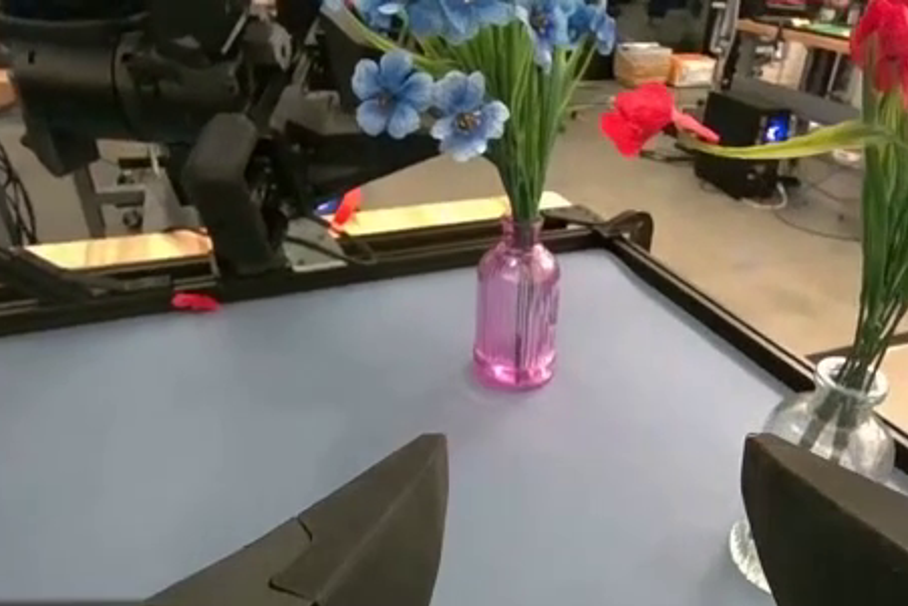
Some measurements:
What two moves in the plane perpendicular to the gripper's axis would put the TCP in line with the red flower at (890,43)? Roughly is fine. 8 cm to the right / 7 cm up
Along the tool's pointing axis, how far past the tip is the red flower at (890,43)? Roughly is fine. 10 cm
